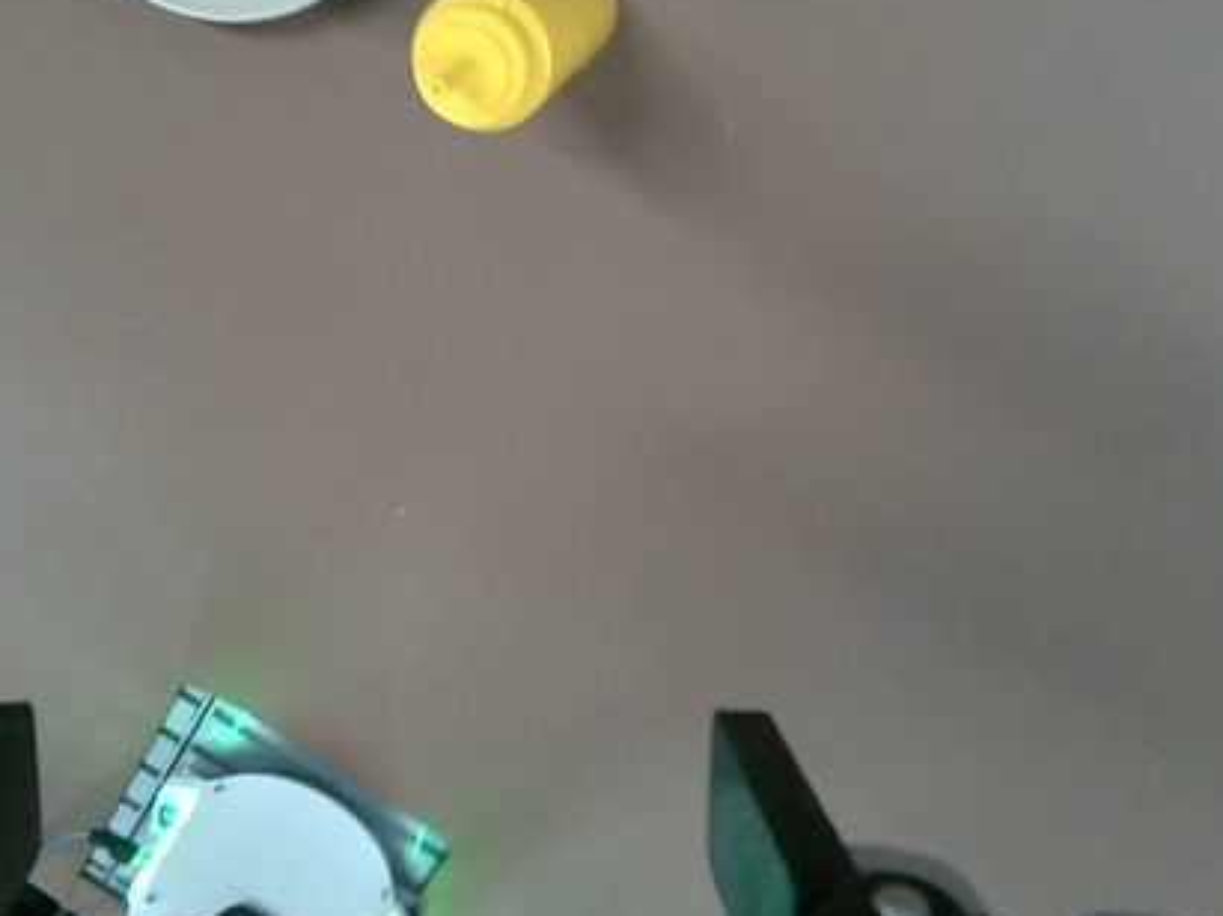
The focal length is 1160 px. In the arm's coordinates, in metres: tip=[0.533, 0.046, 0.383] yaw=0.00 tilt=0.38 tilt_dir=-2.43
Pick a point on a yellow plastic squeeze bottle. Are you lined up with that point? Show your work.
Yellow plastic squeeze bottle: at (495, 46)
Going straight down, the gripper lands at: (676, 155)
Error right in the image: about -0.044 m
Error up in the image: about 0.066 m
Image right, in the arm's axes = (cos(yaw), sin(yaw)) = (cos(0.00), sin(0.00)) = (1.000, 0.000)
Image up, in the arm's axes = (-sin(yaw), cos(yaw)) = (0.000, 1.000)
Move = error right * image right + error up * image up = -0.044 * (1.000, 0.000) + 0.066 * (0.000, 1.000) = (-0.044, 0.066) m
Goal = tip + move = (0.533, 0.046) + (-0.044, 0.066) = (0.489, 0.112) m
Length of the move = sqrt((-0.044)^2 + 0.066^2) = 0.079 m
Lined up (within 0.02 m)? 0.079 >= 0.02, so no
